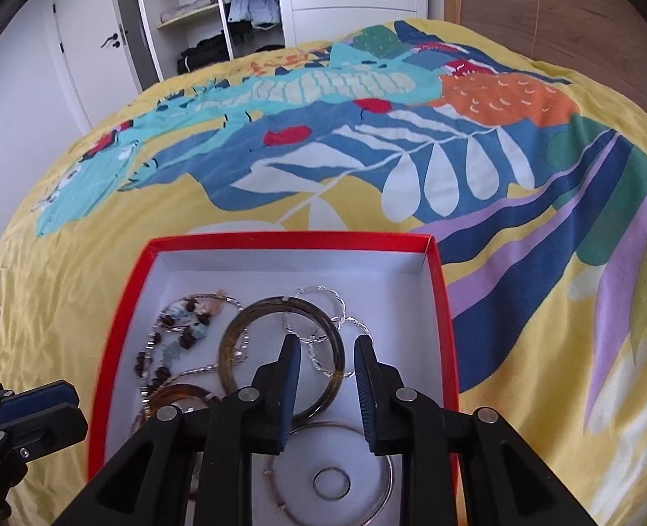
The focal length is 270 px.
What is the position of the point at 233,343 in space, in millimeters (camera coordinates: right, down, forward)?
(-55, 49, 155)

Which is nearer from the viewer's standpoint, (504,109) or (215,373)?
(215,373)

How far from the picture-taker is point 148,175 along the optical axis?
30.9 cm

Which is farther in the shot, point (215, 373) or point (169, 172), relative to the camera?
point (169, 172)

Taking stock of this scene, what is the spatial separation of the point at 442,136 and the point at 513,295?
0.720 feet

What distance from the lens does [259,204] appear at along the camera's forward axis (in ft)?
0.767

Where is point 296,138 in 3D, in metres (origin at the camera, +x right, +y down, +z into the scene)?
(-0.033, -0.150, 0.304)

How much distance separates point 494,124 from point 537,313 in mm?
269

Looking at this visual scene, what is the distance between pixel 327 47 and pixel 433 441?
37.89 inches

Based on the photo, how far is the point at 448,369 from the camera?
11.3 cm

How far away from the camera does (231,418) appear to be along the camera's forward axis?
2.53 inches

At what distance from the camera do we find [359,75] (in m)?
0.468

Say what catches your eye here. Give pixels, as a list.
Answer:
- small ring (332, 484)
- dark tortoiseshell bangle (233, 339)
- silver chain (321, 293)
- thin hoop (352, 520)

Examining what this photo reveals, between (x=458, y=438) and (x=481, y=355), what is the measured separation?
0.313ft

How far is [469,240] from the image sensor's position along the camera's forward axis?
189 mm

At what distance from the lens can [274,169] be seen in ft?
0.846

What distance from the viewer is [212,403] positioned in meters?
0.135

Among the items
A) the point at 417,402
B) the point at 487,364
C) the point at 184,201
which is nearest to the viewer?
the point at 417,402
